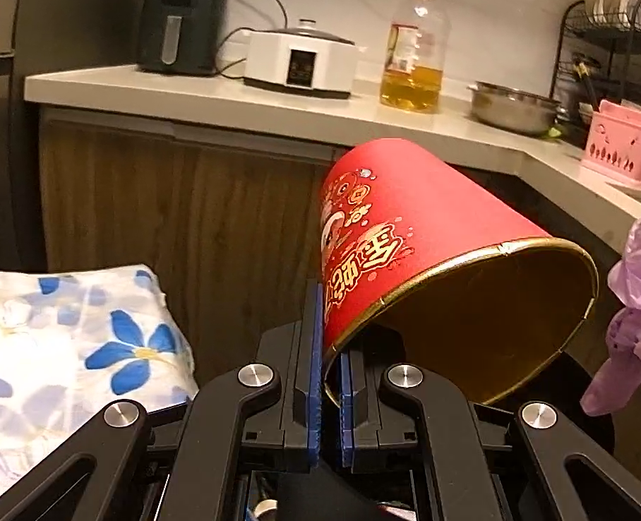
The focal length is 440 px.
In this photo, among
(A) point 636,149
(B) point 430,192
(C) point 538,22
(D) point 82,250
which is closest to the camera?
(B) point 430,192

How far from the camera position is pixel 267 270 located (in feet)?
2.750

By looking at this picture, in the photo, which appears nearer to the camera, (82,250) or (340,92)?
(82,250)

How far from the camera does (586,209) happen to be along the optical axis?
48.3cm

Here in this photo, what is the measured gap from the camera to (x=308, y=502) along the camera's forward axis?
0.690 ft

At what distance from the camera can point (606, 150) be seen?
2.149ft

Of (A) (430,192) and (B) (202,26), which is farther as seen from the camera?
(B) (202,26)

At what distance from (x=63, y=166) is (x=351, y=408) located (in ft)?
2.908

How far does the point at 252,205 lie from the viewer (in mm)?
779

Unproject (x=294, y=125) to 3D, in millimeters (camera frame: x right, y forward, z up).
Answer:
(-44, 701, 227)

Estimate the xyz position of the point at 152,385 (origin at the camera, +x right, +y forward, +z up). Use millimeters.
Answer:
(-135, 322, -106)

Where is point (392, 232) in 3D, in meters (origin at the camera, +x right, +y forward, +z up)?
(0.018, 0.105, 0.007)

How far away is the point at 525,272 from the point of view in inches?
5.18

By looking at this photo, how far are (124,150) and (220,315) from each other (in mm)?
387

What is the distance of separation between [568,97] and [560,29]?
22.5cm

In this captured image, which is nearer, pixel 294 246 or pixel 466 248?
pixel 466 248

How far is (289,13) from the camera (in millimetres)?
1092

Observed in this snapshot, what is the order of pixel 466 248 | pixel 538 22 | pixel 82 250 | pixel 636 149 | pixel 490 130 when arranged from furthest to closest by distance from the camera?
pixel 538 22, pixel 490 130, pixel 82 250, pixel 636 149, pixel 466 248

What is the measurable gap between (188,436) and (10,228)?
0.914 metres

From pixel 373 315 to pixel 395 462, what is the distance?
0.032 m

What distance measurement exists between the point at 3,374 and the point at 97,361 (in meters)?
0.086

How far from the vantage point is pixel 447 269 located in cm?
8.7

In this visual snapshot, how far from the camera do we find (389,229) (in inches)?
4.23
